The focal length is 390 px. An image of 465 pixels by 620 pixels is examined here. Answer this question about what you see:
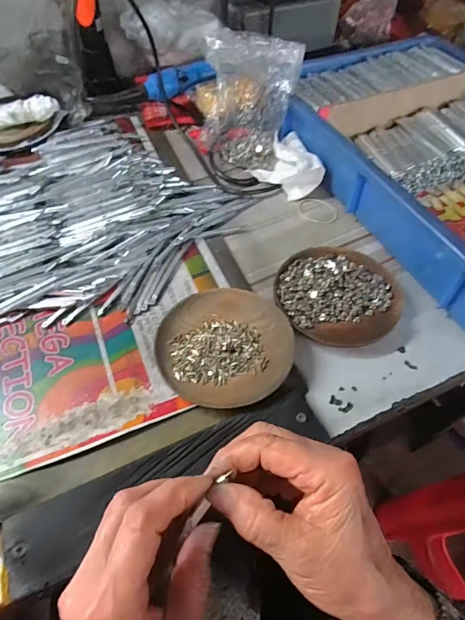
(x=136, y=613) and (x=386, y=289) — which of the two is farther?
(x=386, y=289)

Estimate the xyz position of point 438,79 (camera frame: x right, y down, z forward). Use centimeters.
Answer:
(25.9, -29.0, 49.3)

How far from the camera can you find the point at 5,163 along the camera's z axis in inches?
18.62

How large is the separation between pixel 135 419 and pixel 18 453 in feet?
0.29

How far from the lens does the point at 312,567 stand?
193 mm

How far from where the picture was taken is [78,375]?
0.33 meters

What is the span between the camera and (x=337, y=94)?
0.48m

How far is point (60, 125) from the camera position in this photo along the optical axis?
0.54m

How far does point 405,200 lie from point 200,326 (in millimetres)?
219

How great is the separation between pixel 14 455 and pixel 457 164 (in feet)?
1.78

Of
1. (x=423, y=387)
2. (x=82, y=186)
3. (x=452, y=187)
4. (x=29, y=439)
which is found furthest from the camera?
(x=452, y=187)

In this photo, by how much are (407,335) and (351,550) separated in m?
0.22

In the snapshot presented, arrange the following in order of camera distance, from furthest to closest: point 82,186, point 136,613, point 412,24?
point 412,24 > point 82,186 > point 136,613

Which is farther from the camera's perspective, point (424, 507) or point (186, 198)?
point (424, 507)

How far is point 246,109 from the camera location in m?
0.47

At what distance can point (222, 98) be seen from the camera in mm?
472

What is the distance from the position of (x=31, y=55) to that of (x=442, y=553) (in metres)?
1.00

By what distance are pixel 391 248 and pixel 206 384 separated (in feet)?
0.80

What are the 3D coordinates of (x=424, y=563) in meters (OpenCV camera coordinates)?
(0.349, 0.459, 0.711)

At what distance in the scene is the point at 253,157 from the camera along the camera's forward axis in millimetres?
490

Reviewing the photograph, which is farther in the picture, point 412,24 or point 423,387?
point 412,24

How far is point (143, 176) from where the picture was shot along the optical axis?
439mm

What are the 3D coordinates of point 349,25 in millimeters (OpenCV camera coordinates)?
(182, -442, 610)
